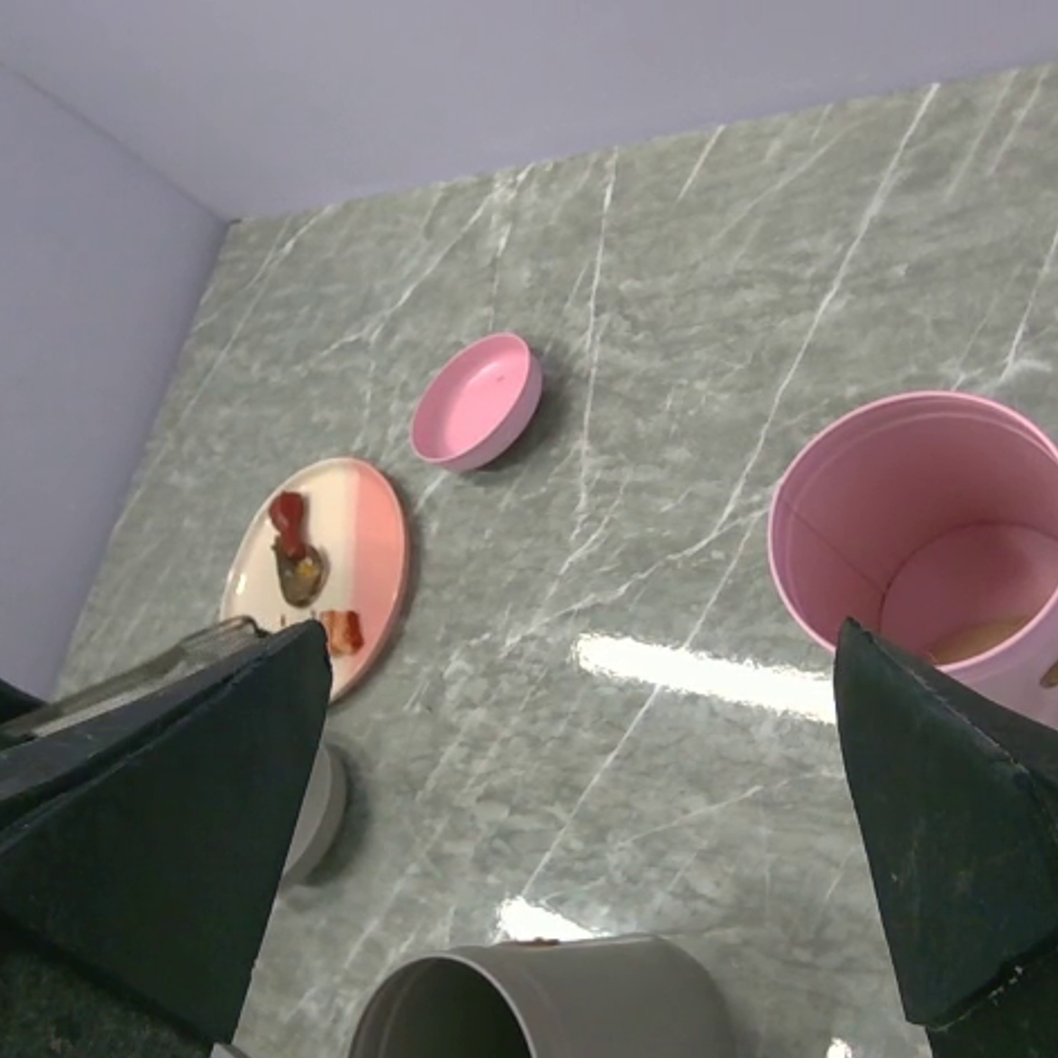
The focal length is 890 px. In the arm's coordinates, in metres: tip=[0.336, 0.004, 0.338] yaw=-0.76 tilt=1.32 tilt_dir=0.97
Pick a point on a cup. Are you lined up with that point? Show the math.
Cup: pixel (587, 1009)
Spot straight below the gripper: (979, 810)
Offset right in the picture ≈ -0.139 m
Offset up in the picture ≈ -0.081 m
Picture right, in the arm's axes = (cos(yaw), sin(yaw)) = (cos(-0.76), sin(-0.76)) = (0.725, -0.689)
Picture up, in the arm's axes = (-sin(yaw), cos(yaw)) = (0.689, 0.725)
Move = offset right × picture right + offset up × picture up = -0.139 × (0.725, -0.689) + (-0.081) × (0.689, 0.725) = (-0.157, 0.037) m
Target = tip + move = (0.336, 0.004) + (-0.157, 0.037) = (0.179, 0.041) m
Distance to move = √((-0.157)² + 0.037²) = 0.161 m
Lined up (within 0.02 m)? 0.161 ≥ 0.02, so no
